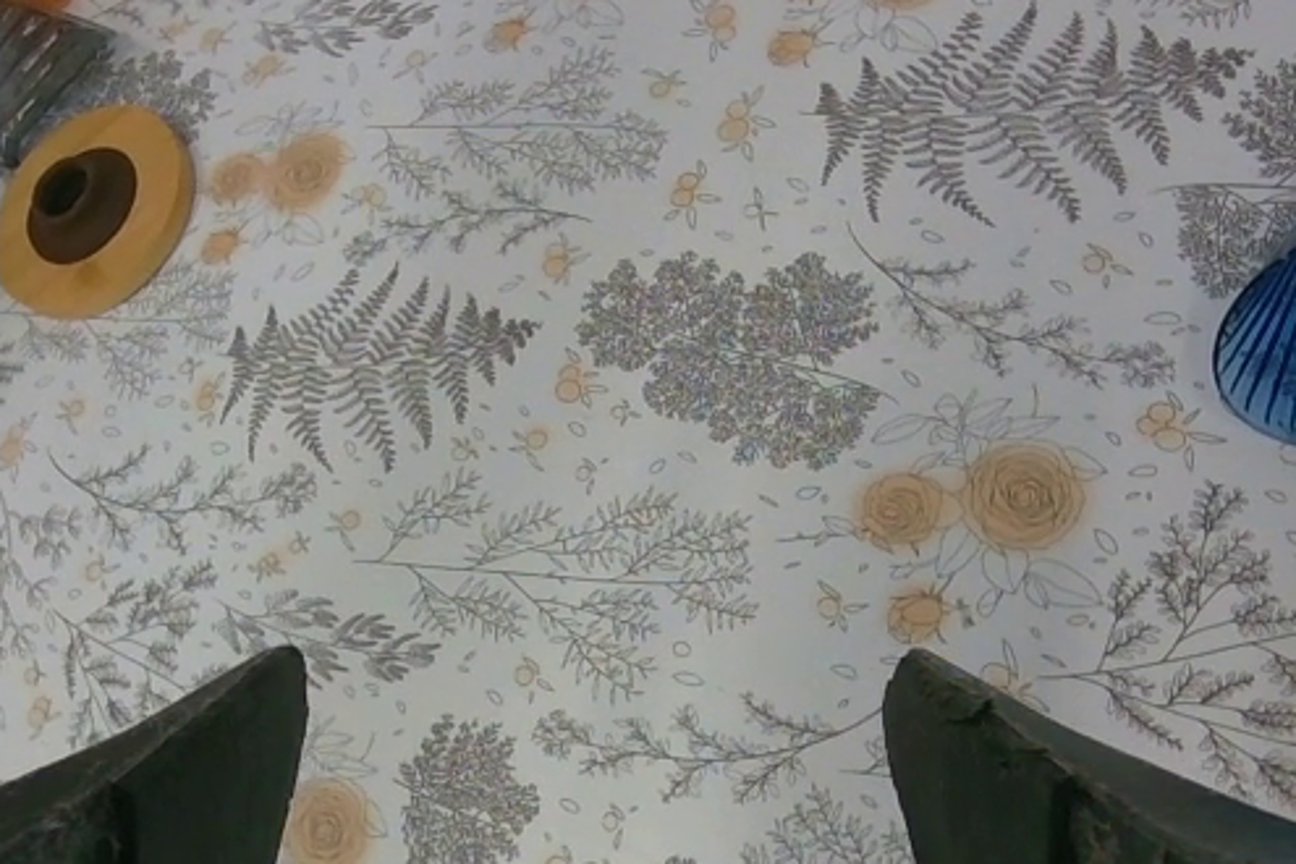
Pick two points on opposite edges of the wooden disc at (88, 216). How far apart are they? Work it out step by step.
Physical span ≈ 12.0 cm
Edges: (11, 294), (174, 131)
Span in pixels = √((174 − 11)² + (294 − 131)²) = 231 px
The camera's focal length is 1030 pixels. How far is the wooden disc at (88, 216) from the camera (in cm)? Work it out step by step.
Distance = focal length × physical span ÷ span in pixels = 1030 × 12.0 ÷ 231 = 53.5 cm
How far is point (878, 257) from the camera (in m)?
0.397
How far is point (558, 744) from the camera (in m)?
0.383
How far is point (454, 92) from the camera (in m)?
0.487
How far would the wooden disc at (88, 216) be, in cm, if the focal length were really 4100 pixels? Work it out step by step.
Distance = focal length × physical span ÷ span in pixels = 4100 × 12.0 ÷ 231 = 213.0 cm
